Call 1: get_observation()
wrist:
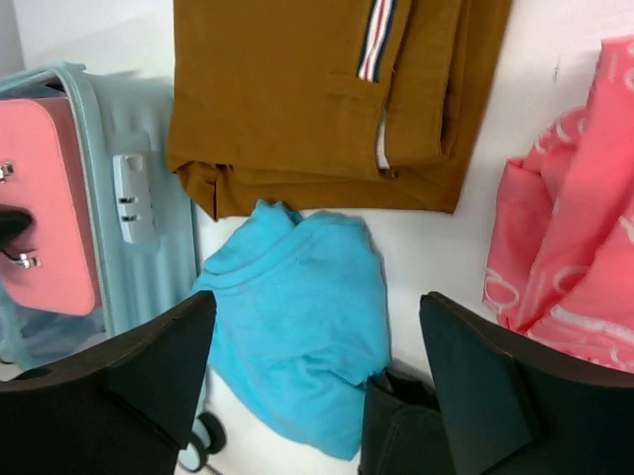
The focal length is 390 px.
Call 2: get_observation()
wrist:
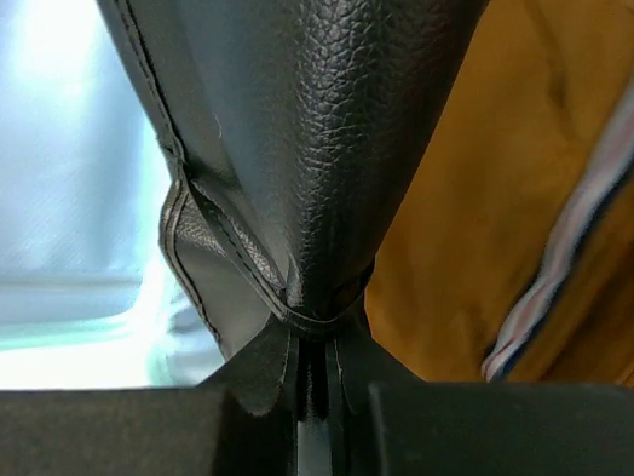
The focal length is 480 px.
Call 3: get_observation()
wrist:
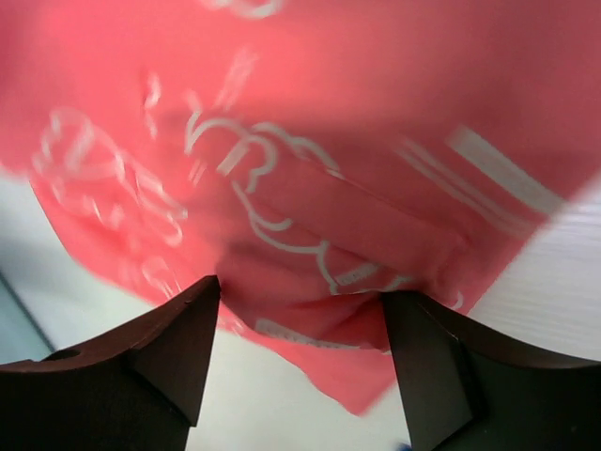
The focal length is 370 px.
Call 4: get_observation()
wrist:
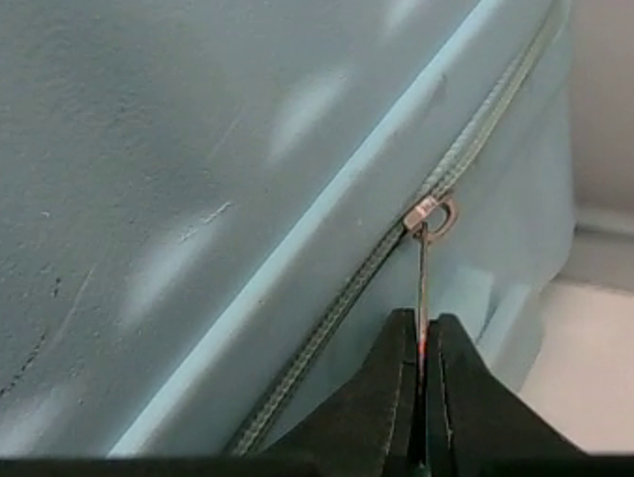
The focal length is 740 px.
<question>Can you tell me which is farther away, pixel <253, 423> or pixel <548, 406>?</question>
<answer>Pixel <548, 406>, I'd say.</answer>
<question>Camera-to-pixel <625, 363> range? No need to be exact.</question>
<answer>It's about 10 in away.</answer>
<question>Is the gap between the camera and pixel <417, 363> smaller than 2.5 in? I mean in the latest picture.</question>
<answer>no</answer>
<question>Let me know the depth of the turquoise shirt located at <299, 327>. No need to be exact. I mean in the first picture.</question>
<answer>The depth is 13 in.</answer>
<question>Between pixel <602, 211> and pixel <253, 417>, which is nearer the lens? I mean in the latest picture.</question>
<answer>Pixel <253, 417> is closest.</answer>
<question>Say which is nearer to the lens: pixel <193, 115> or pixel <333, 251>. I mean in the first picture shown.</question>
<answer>The closer one is pixel <333, 251>.</answer>
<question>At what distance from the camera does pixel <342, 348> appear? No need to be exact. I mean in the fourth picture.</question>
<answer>That's 5 in.</answer>
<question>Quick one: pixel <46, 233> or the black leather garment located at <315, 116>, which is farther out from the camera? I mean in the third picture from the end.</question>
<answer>Pixel <46, 233>, it's more distant.</answer>
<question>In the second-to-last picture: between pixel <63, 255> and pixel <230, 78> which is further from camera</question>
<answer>The farther one is pixel <63, 255>.</answer>
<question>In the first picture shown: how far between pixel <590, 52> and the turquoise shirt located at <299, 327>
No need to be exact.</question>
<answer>Around 11 in.</answer>
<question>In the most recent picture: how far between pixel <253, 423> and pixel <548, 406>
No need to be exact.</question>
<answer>They're about 6 in apart.</answer>
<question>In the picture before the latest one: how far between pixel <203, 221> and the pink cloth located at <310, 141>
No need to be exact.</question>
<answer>Roughly 2 in in a straight line.</answer>
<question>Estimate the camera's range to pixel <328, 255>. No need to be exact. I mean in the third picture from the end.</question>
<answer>Depth: 4 in.</answer>
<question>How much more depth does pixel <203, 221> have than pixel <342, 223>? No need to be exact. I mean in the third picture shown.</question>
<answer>About 1 in further away.</answer>
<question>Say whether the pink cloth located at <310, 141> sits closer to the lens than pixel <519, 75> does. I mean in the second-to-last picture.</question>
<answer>no</answer>
